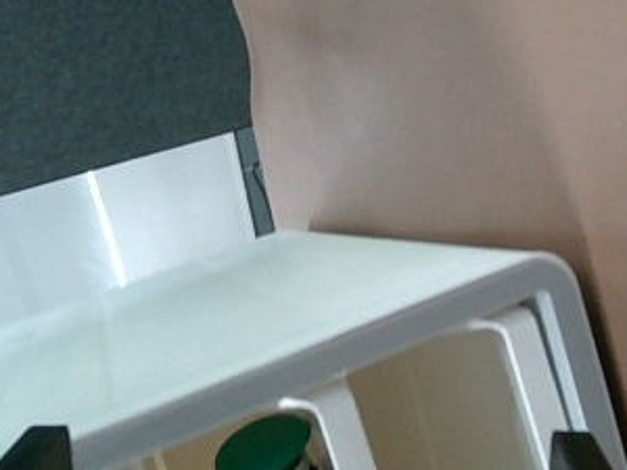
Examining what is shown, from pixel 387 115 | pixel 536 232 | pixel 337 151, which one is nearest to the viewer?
pixel 536 232

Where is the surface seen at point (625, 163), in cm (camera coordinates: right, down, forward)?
(9.0, -2.0, 22.6)

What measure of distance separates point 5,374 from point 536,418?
0.223 metres

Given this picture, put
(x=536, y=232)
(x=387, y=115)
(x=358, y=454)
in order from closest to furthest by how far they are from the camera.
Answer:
(x=358, y=454) < (x=536, y=232) < (x=387, y=115)

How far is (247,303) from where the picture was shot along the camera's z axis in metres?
0.333

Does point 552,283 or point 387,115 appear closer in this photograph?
point 552,283

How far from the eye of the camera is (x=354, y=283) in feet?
1.008

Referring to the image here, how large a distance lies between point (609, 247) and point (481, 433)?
8.5 cm

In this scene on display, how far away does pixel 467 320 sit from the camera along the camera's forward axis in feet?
0.819

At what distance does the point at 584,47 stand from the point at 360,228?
0.266m

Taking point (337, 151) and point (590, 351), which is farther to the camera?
point (337, 151)

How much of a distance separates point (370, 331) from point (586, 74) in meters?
0.098

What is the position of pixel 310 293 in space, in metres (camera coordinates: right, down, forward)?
(-0.001, 0.022, 0.316)

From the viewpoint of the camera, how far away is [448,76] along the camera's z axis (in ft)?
1.031

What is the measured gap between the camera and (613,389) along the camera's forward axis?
0.272 m

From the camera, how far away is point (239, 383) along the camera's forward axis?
9.12 inches

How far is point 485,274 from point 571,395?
0.051m

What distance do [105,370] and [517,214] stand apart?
0.522ft

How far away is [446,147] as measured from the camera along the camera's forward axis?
33.6 cm

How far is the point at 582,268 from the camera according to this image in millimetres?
267

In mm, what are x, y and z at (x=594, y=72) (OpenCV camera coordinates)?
(81, -47, 226)

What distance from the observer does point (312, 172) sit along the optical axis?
54.5 cm

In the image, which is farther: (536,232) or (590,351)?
(536,232)
